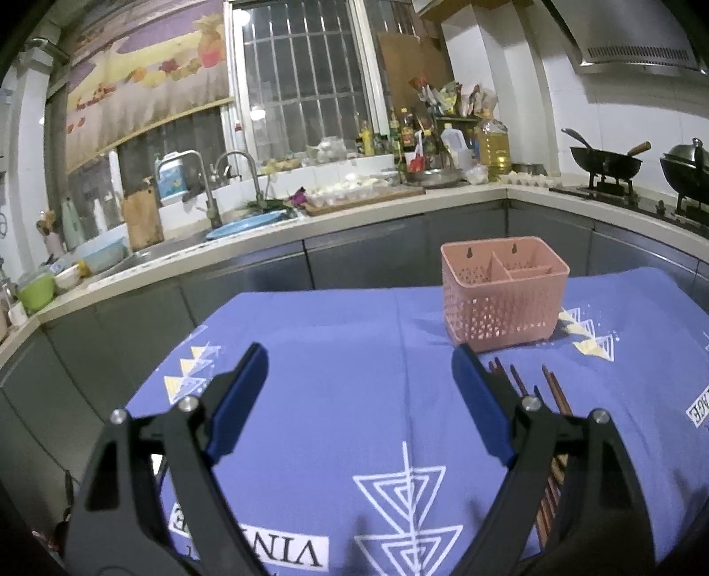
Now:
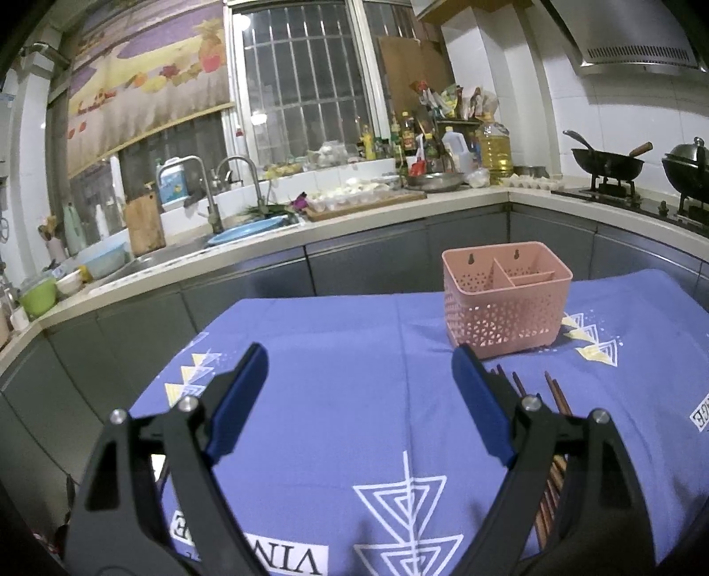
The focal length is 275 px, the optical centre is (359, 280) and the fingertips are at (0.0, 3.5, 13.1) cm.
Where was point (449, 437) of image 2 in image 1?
[448, 427]
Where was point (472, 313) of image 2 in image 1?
[470, 305]
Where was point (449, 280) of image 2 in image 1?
[447, 273]
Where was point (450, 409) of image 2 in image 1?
[449, 400]
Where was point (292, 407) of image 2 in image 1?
[292, 400]
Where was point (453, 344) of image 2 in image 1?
[452, 337]
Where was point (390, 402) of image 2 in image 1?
[389, 394]
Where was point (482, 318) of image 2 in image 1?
[480, 311]
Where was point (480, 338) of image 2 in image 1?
[478, 330]
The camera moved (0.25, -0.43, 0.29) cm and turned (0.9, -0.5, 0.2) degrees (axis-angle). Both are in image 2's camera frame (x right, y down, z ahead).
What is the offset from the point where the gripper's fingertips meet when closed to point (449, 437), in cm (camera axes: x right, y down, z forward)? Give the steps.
In image 1: (448, 427)
Lens distortion: too large to triangulate
Depth by eye ≈ 23.1 cm
Right of the camera ≈ 8.9 cm
Down from the camera ≈ 15.6 cm
From the fingertips = (right, down, depth) − fingertips = (8.9, 15.6, 23.1) − (0.0, 3.5, 13.1) = (8.9, 12.1, 10.0) cm
Would closing now pinch that exact spot? no
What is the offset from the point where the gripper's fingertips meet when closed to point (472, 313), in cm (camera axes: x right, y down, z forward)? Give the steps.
In image 1: (470, 305)
Lens distortion: small
Without the rotation = (470, 305) rotated by (-0.9, 0.5, -0.2) degrees = (473, 309)
Shift in y = 309 − 313 = -4 px, too small to triangulate
Depth by eye ≈ 29.2 cm
Right of the camera ≈ 12.8 cm
Down from the camera ≈ 3.7 cm
From the fingertips = (right, down, depth) − fingertips = (12.8, 3.7, 29.2) − (0.0, 3.5, 13.1) = (12.8, 0.2, 16.1) cm
Would closing now pinch that exact spot? no
